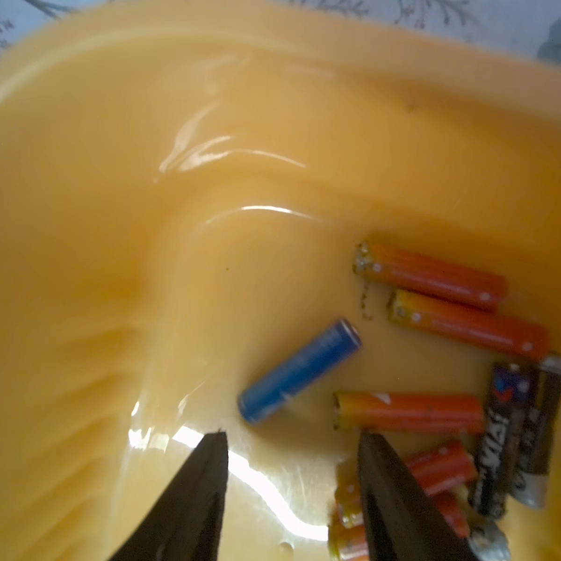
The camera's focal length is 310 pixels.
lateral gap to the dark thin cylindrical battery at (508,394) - right: 6.3 cm
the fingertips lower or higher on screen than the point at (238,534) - higher
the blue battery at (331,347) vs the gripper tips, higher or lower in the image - higher
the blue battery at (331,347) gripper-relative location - right: 1.2 cm, then up: 2.3 cm, then forward: 1.8 cm
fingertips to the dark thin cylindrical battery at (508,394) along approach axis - 0.6 cm
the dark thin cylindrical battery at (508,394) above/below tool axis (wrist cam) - up: 1.7 cm
